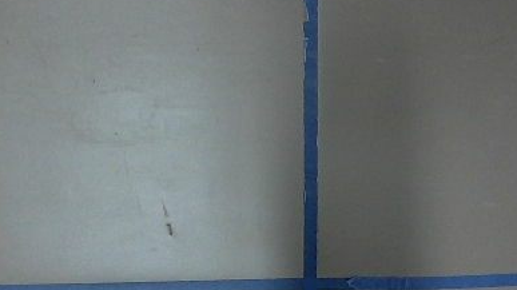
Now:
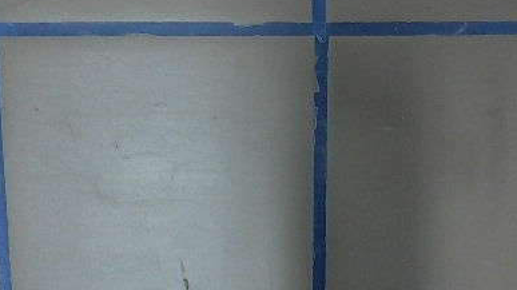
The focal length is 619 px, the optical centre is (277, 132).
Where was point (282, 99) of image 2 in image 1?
[269, 29]
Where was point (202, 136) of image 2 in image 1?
[184, 70]
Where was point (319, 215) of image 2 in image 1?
[310, 155]
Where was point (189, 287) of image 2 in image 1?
[172, 233]
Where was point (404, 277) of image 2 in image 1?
[400, 220]
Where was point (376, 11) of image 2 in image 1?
out of view
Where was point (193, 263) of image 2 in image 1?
[176, 207]
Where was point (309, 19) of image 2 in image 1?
out of view
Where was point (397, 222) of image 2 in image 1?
[393, 161]
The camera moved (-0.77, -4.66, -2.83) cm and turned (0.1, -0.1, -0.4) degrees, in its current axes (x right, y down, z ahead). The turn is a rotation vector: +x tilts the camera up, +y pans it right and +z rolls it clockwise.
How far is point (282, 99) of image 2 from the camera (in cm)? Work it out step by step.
In image 1: (269, 29)
Lens distortion: small
Corrected for the turn = (269, 29) rotated by (-0.1, 0.1, 0.4) degrees = (271, 30)
Shift in y = 30 - 99 = -69 px
Pixels from centre = 30 - 132 = -102 px
Depth = (focal length * move down - pixels from centre * move ahead) / shift = (619 * (-4.66) - (-102) * (-2.83)) / (-69) = (-2884.54 - 288.66) / (-69) = -3173.2 / (-69) = 46.0 cm
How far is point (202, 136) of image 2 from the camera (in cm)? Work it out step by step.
In image 1: (184, 70)
Lens distortion: small
Corrected for the turn = (184, 70) rotated by (-0.1, 0.1, 0.4) degrees = (186, 70)
Shift in y = 70 - 136 = -66 px
Pixels from centre = 70 - 132 = -62 px
Depth = (focal length * move down - pixels from centre * move ahead) / shift = (619 * (-4.66) - (-62) * (-2.83)) / (-66) = (-2884.54 - 175.46) / (-66) = -3060 / (-66) = 46.4 cm
